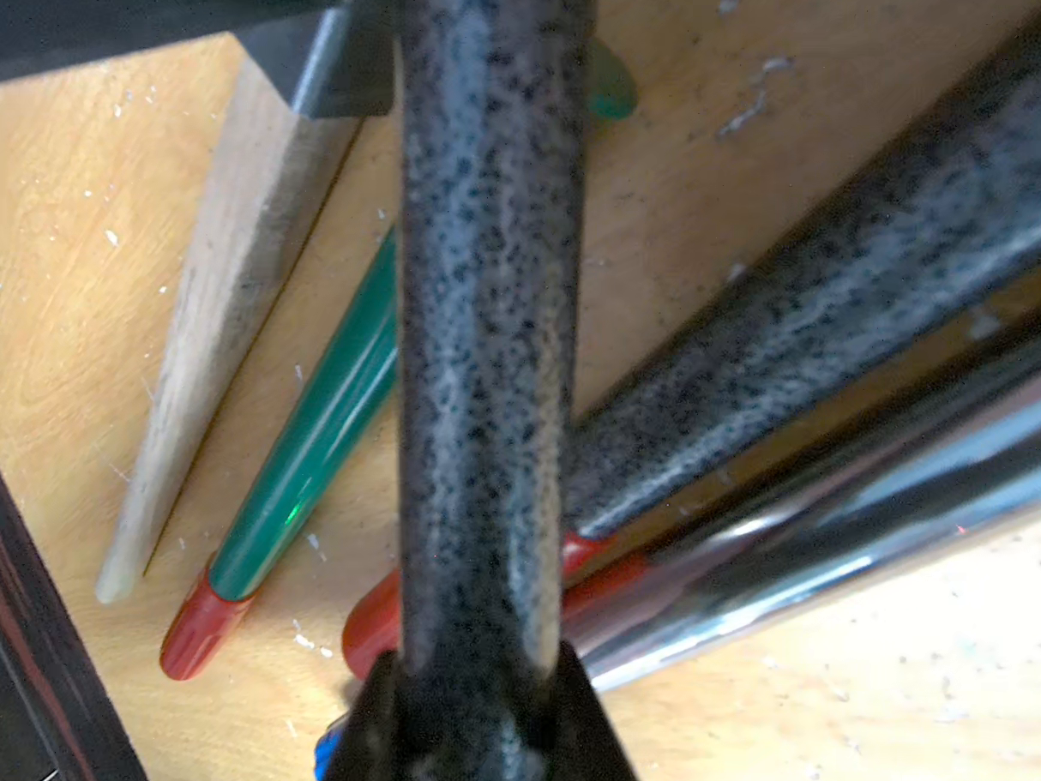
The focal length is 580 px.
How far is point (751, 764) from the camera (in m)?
0.14
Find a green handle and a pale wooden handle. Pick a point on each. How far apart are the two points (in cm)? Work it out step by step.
Green handle: at (352, 381), depth ≈ 15.4 cm
Pale wooden handle: at (277, 156), depth ≈ 13.8 cm
Difference in the image plane ≈ 5.4 cm
Depth difference = 15.4 - 13.8 = 1.6 cm
Distance = √(difference in the image plane² + depth difference²) = √(5.4² + 1.6²) = 5.6 cm
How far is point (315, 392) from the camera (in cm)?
16.1
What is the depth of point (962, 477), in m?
0.08
